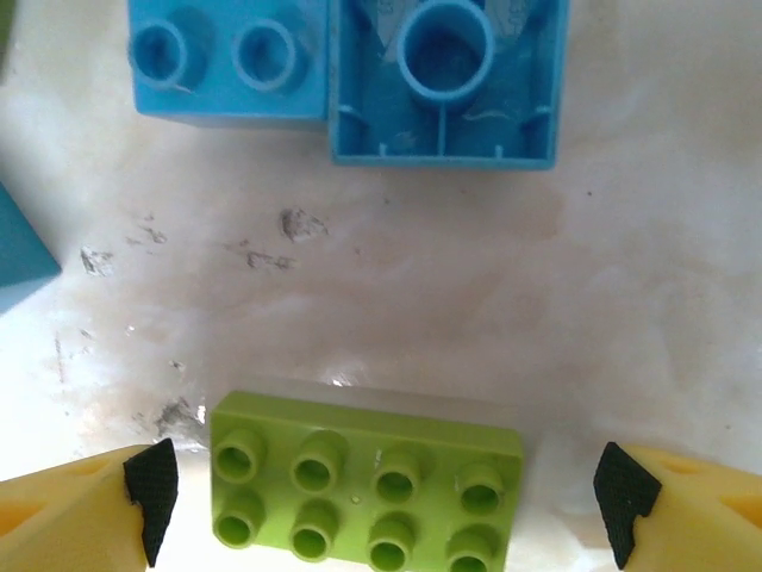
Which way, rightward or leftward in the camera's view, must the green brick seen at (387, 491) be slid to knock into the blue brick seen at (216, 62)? Leftward.
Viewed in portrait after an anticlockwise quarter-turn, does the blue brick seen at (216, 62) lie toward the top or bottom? Bottom.
